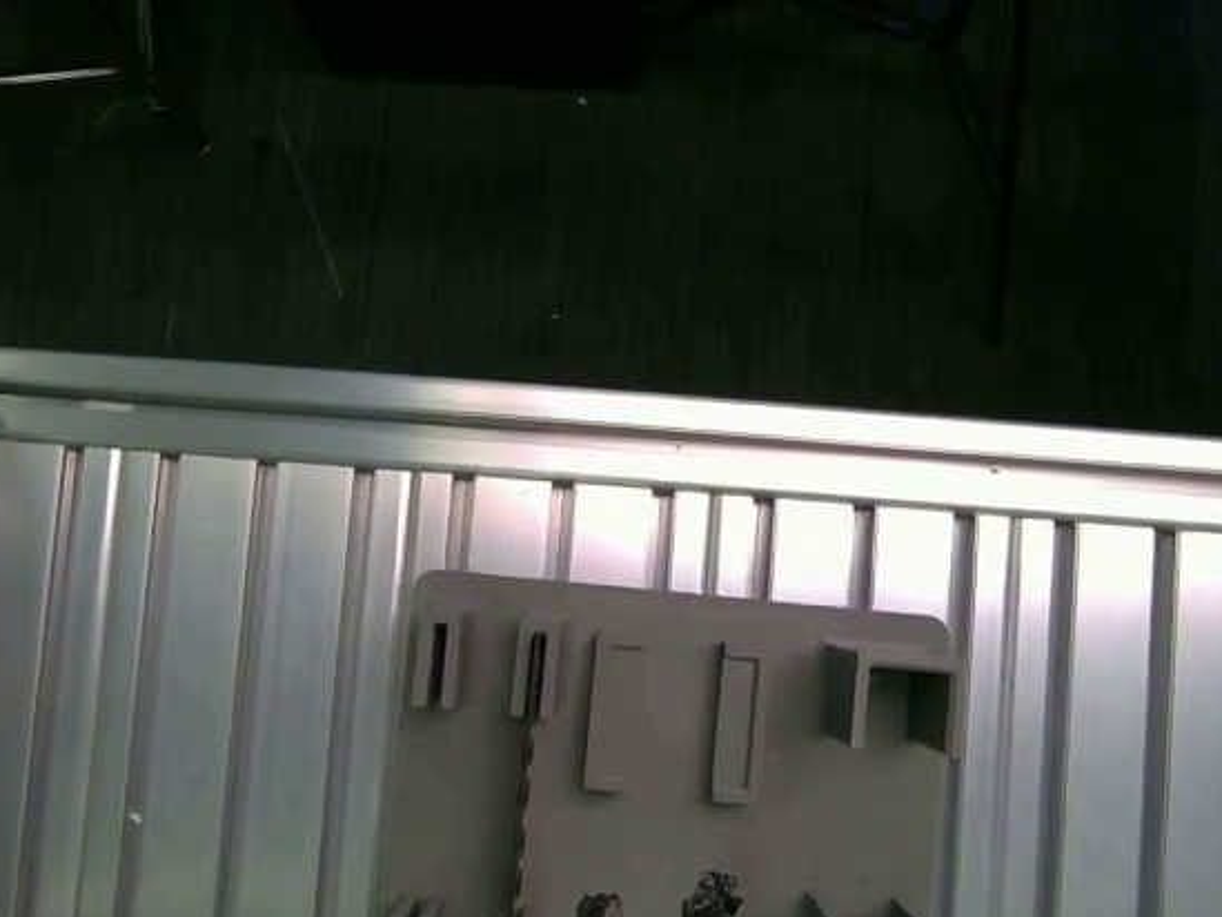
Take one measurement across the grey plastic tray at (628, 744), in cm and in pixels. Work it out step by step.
Actual span: about 21.1 cm
Opposite edges: (389, 803), (939, 854)
Apparent span = sqrt((939 - 389)^2 + (854 - 803)^2) = 552 px
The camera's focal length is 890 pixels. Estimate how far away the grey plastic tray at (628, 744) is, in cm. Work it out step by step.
Distance from the camera = focal length * actual span / apparent span = 890 * 21.1 / 552 = 34.0 cm
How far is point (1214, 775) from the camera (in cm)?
34.1
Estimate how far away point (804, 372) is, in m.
1.141
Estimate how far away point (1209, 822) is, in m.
0.340
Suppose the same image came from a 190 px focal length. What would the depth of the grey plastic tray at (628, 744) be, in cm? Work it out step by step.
Distance from the camera = focal length * actual span / apparent span = 190 * 21.1 / 552 = 7.3 cm
